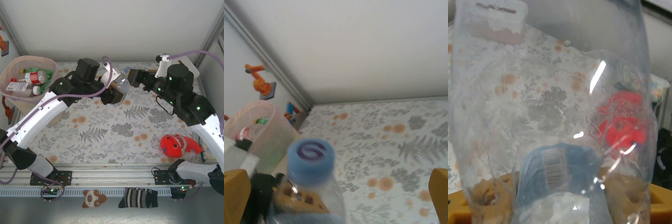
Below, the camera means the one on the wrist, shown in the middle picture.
Please compare the point at (x=303, y=95) and the point at (x=379, y=148) and say which is nearer to the camera. Answer: the point at (x=379, y=148)
Please compare the point at (x=348, y=61) and the point at (x=404, y=157) and say which is nearer to the camera. Answer: the point at (x=404, y=157)
Please compare the point at (x=430, y=214) and the point at (x=324, y=114) and say which is nearer to the camera. Answer: the point at (x=430, y=214)
Depth estimate for the point at (x=432, y=58), please. In mm, please. Answer: approximately 573 mm
Checking: how far is the point at (x=348, y=61) from the point at (x=432, y=58)? In mm, please. Answer: approximately 296 mm
How far do you reckon the point at (x=379, y=148) is from the point at (x=303, y=95)? In mm, please. Answer: approximately 556 mm
